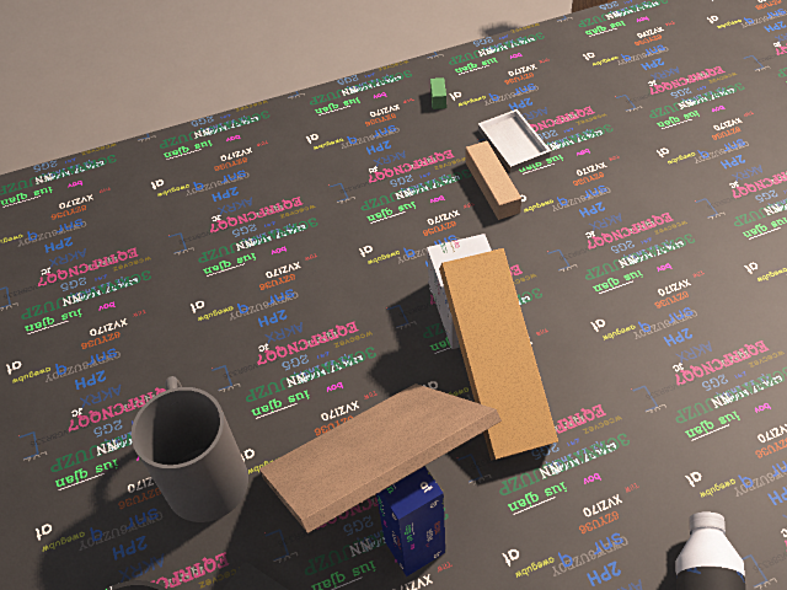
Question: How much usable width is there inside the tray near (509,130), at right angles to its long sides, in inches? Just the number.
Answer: 2

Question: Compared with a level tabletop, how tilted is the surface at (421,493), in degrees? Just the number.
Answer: 0

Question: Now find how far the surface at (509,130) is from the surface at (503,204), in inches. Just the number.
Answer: 5

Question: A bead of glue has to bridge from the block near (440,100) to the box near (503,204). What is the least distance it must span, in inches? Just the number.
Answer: 4

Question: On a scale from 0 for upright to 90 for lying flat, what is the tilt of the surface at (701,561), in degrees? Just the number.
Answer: 64

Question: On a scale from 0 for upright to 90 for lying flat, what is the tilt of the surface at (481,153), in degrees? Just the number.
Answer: 90

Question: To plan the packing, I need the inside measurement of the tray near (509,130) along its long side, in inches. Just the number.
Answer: 3

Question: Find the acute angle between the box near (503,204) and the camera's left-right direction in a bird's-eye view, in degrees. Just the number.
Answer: 70

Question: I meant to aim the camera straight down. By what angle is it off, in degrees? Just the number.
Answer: 36

